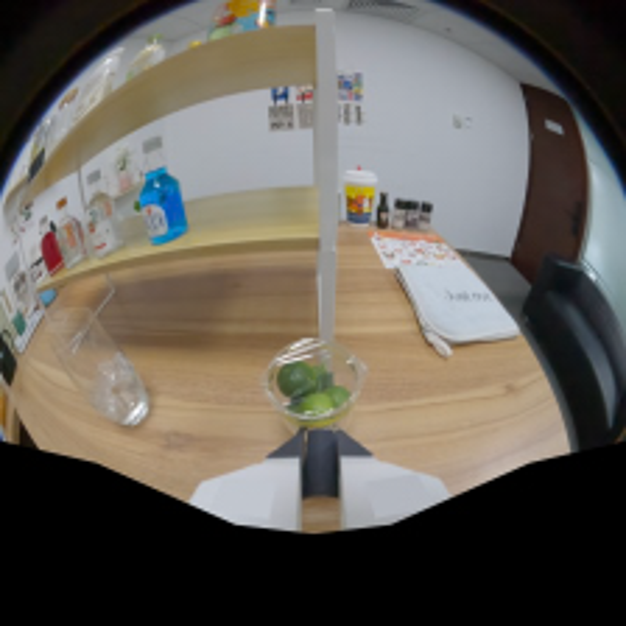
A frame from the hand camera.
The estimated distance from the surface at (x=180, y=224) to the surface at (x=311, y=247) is 11.8 centimeters.
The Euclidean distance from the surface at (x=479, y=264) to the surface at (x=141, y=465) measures 266.4 centimeters.
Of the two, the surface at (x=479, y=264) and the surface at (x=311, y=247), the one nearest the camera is the surface at (x=311, y=247).
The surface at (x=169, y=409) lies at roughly 22.6 centimeters from the camera.
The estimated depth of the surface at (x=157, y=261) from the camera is 17.1 centimeters.
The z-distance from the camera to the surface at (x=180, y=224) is 17.9 centimeters.
